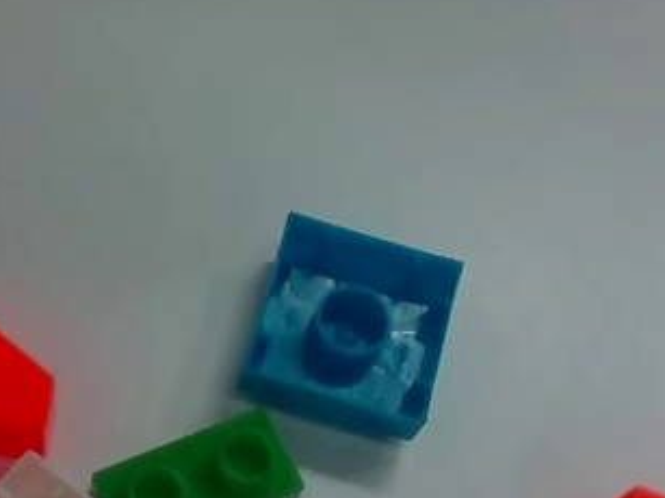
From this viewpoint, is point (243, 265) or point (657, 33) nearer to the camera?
point (243, 265)

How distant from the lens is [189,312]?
22.6cm

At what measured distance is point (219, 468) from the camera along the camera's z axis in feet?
0.659

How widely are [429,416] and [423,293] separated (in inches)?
0.83

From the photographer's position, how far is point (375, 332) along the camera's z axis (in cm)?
22.2

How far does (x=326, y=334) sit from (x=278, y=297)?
0.013m

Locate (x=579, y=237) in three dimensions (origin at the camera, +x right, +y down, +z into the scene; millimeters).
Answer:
(44, -2, 248)

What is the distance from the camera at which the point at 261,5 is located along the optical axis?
0.849 ft

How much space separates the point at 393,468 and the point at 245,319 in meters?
0.036

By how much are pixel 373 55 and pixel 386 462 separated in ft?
0.268

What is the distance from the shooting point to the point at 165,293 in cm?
22.7

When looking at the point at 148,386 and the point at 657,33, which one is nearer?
the point at 148,386

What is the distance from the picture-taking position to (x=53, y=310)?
0.727 ft

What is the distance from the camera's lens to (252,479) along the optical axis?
0.657ft

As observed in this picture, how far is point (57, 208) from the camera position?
230 mm

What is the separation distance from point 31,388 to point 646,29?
0.475ft

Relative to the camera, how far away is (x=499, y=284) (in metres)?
0.240

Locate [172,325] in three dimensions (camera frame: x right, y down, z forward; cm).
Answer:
(-2.7, 1.3, 22.4)

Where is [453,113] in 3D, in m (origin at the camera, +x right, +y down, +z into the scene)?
(0.022, -0.025, 0.255)

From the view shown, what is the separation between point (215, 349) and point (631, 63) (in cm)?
10.3
